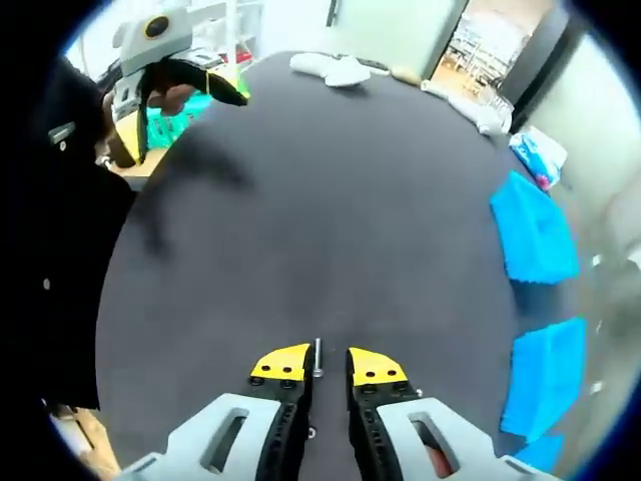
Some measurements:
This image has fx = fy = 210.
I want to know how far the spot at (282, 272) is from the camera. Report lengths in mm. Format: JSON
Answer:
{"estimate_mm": 142}
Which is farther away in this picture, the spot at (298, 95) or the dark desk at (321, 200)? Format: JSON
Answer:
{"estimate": "spot at (298, 95)"}
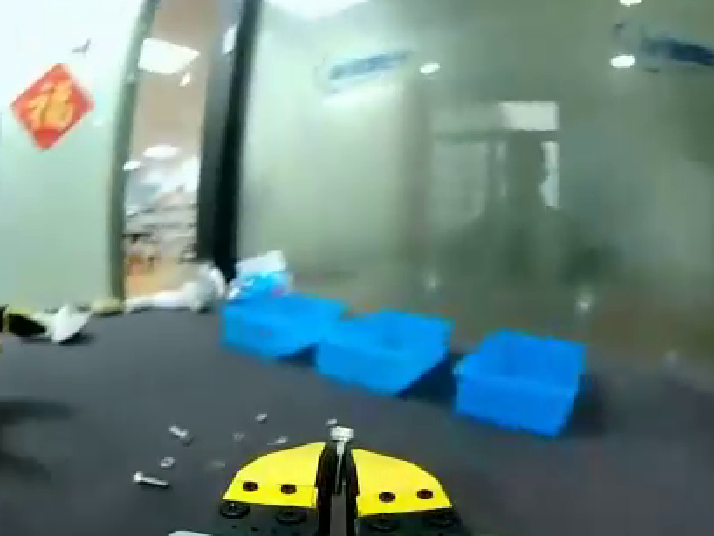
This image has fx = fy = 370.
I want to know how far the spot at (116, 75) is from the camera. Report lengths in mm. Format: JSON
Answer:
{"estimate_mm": 1381}
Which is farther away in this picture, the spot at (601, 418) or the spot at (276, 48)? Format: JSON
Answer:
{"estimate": "spot at (276, 48)"}
